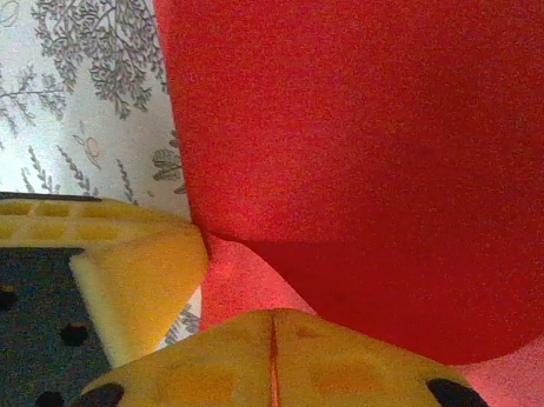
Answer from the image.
The gap from the gripper tips to the red paper at <398, 51> is around 60 mm.
